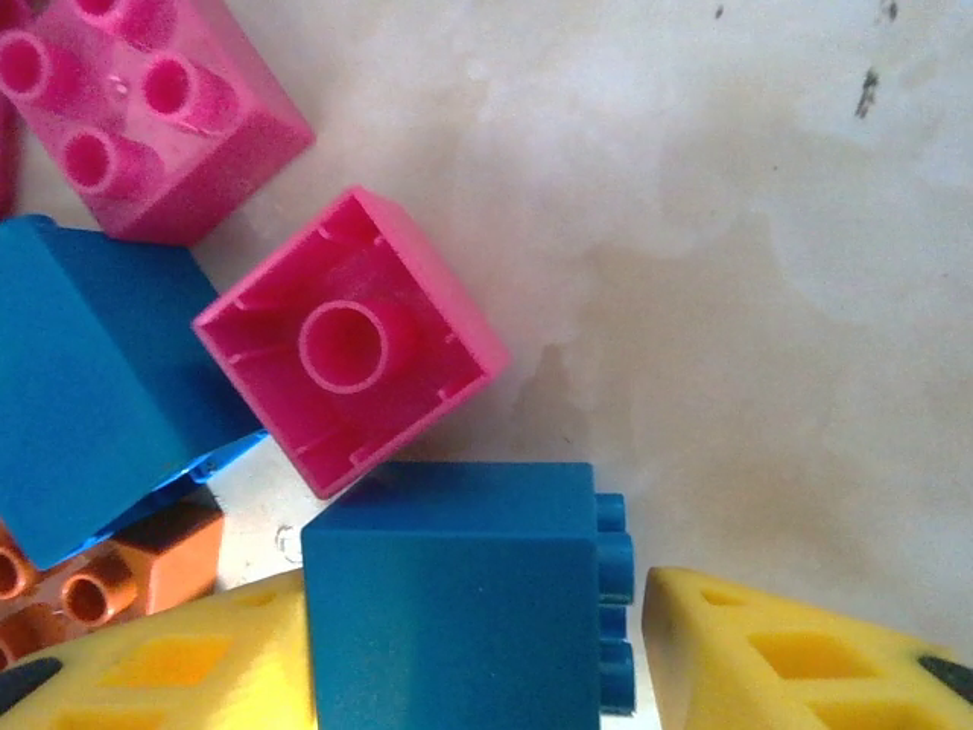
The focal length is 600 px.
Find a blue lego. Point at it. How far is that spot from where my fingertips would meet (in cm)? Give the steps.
Where the fingertips would meet: at (490, 597), depth ≈ 9.3 cm
Blue lego: at (467, 586), depth ≈ 7.3 cm
Forward = object depth - fingertip depth = 7.3 - 9.3 = -2.0 cm
Right of the fingertips ≈ -0.3 cm
Down from the fingertips ≈ -0.9 cm
Straight-line distance = √(forward² + right² + down²) = √((-2.0)² + (-0.3)² + (-0.9)²) = 2.2 cm
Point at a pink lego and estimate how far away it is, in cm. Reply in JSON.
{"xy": [353, 341], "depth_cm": 8.7}
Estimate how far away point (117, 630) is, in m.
0.070
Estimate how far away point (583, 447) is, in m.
0.102
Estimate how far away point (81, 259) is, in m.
0.082
